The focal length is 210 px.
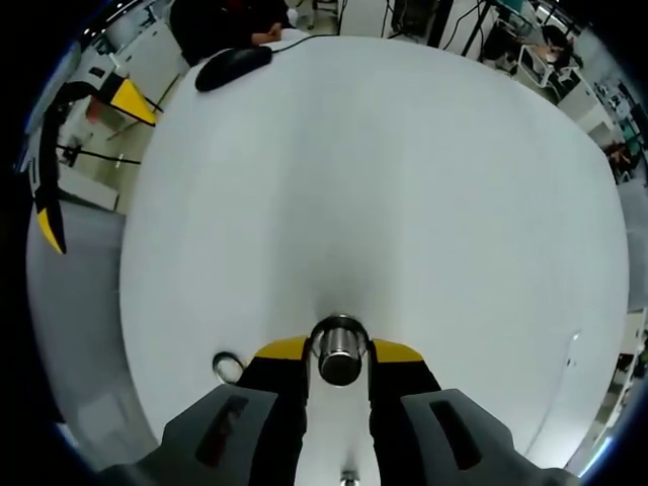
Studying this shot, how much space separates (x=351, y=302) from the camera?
0.146m

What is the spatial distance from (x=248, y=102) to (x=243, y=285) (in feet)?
0.616

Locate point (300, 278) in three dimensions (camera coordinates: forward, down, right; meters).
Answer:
(0.150, 0.022, -0.022)

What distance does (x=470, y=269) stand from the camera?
0.146 m

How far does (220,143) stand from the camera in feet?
0.567

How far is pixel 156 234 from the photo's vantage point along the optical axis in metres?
0.161

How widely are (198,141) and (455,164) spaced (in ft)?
0.836

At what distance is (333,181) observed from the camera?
16.1 cm

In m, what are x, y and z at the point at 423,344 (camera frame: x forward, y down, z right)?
(0.139, 0.072, 0.069)

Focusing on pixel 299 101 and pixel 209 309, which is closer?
pixel 209 309

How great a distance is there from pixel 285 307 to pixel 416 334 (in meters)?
0.098

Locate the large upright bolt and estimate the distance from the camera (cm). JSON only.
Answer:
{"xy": [338, 349], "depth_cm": 8.5}

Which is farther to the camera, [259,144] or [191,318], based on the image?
[259,144]

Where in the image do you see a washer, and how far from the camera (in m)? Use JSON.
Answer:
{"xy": [227, 365], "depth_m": 0.140}

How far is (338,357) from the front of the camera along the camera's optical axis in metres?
0.081

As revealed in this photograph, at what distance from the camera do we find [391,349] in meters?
0.091

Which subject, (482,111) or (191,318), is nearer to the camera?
(191,318)

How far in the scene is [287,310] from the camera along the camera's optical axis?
14.7cm

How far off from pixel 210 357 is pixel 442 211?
0.226 m
